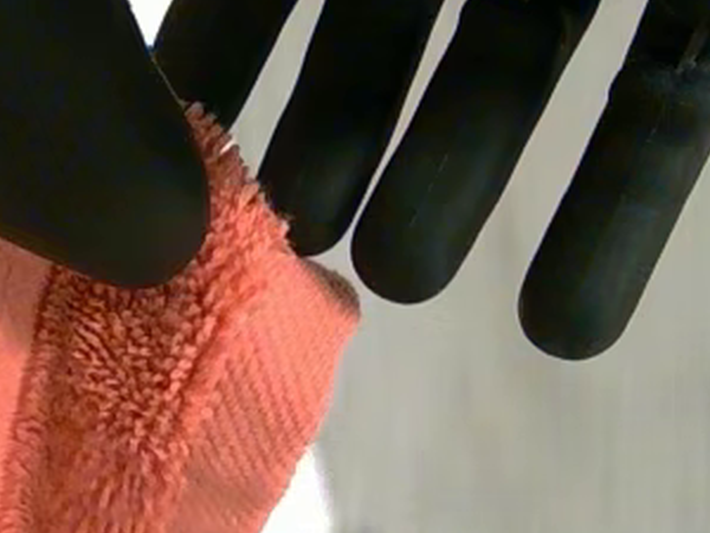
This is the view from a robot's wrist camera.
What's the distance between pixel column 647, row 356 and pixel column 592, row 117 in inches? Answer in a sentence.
Measured point to point, pixel column 647, row 356 and pixel column 592, row 117 are 5.8 inches apart.

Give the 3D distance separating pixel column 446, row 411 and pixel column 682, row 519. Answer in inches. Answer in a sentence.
A string stretched from pixel column 446, row 411 to pixel column 682, row 519 would measure 6.1 inches.

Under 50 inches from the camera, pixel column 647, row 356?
yes

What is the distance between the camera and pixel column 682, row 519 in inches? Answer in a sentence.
From where the picture was taken, pixel column 682, row 519 is about 22.4 inches away.

